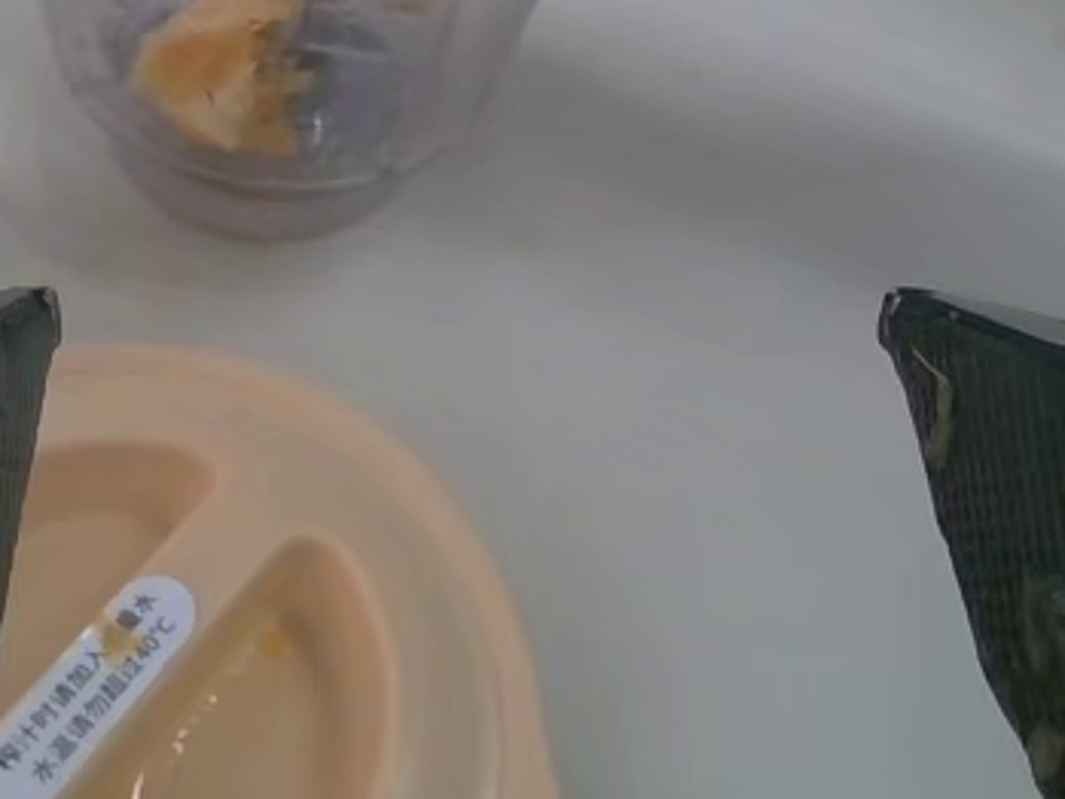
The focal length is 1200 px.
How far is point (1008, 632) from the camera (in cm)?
8.0
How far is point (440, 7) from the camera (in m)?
0.212
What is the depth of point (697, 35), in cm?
34.9
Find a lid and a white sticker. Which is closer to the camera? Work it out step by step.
Lid: at (263, 648), depth ≈ 17.7 cm
White sticker: at (41, 745), depth ≈ 15.2 cm
Compare the depths: 15.2 < 17.7
Closer: white sticker
